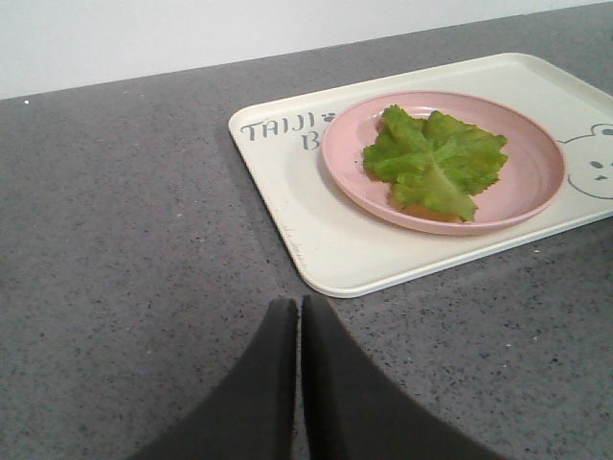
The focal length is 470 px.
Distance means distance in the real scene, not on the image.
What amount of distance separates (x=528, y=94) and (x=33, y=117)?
54.2cm

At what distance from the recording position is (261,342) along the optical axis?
93mm

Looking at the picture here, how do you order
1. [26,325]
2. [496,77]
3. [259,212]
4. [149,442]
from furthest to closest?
[496,77]
[259,212]
[26,325]
[149,442]

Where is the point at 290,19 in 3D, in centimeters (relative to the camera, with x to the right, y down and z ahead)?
(-0.7, -25.0, 62.2)

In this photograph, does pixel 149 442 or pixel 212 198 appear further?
pixel 212 198

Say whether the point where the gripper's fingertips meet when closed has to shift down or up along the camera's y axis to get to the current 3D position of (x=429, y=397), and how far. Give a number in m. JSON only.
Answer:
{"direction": "down", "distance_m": 0.075}

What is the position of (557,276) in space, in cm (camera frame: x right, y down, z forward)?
(18.2, 4.6, 33.1)

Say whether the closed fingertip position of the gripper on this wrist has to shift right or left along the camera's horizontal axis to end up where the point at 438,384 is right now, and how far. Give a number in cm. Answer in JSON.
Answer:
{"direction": "right", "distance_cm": 8.1}

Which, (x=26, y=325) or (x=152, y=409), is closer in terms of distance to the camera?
(x=152, y=409)

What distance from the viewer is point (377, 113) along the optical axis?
46.5 centimetres

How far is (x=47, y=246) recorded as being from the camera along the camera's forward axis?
37.0 cm

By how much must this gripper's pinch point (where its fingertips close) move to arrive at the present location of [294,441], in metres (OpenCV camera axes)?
(-0.001, 0.090, 0.127)

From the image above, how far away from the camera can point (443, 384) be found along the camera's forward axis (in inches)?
10.76

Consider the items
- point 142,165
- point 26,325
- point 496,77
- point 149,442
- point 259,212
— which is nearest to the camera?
point 149,442

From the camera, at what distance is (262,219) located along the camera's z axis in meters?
0.383

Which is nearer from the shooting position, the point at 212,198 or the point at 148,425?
the point at 148,425

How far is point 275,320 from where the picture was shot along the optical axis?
102mm

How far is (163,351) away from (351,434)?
0.255m

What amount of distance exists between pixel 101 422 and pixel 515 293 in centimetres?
26.9

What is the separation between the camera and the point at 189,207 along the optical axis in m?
0.399

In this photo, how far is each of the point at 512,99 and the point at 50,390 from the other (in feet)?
1.631

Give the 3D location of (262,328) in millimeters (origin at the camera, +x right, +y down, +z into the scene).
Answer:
(-7, 25, 100)

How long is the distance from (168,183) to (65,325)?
0.154 meters

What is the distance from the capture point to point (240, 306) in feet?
1.047

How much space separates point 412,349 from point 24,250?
296mm

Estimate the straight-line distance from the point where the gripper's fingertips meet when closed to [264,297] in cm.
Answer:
20.7

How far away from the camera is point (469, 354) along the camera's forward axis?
0.942ft
